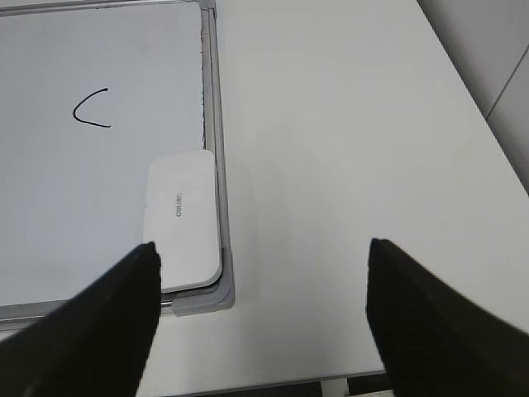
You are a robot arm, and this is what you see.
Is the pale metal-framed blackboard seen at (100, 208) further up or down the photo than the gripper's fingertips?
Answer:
up
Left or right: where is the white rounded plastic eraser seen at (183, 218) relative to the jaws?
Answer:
left
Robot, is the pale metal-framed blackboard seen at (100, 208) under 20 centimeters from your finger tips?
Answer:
no
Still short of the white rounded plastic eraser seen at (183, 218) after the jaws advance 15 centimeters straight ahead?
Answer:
yes
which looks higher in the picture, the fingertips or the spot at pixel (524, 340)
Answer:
the fingertips
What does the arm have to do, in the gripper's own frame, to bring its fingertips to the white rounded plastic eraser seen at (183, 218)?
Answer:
left by 6.2 centimeters, down by 9.1 centimeters, forward by 19.3 centimeters
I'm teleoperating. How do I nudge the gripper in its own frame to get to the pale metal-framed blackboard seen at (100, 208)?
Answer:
left by 14.7 centimeters, down by 10.5 centimeters, forward by 24.1 centimeters
